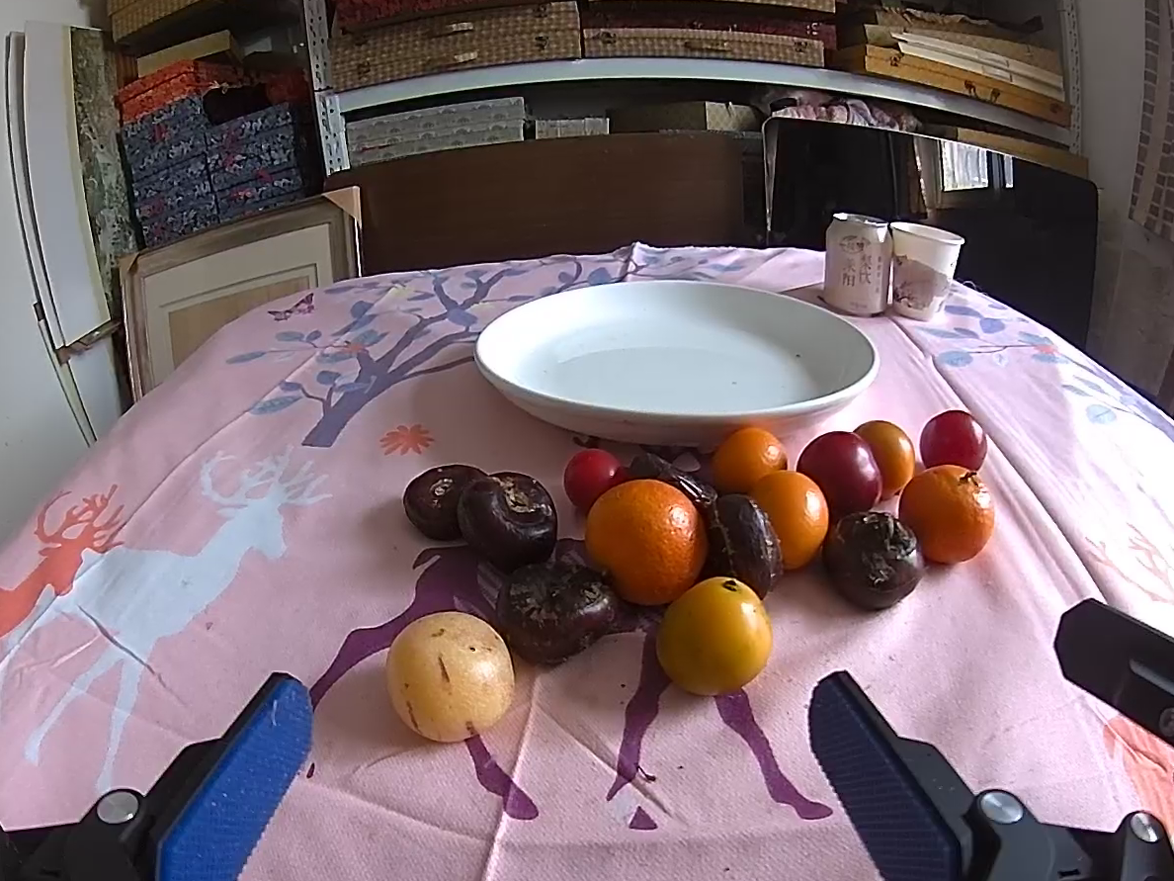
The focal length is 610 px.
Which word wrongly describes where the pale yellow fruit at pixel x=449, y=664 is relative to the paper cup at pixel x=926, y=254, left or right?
Right
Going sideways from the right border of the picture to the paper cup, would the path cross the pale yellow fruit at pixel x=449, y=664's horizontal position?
No
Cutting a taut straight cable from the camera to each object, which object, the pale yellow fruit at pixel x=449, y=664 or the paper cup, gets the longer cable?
The paper cup
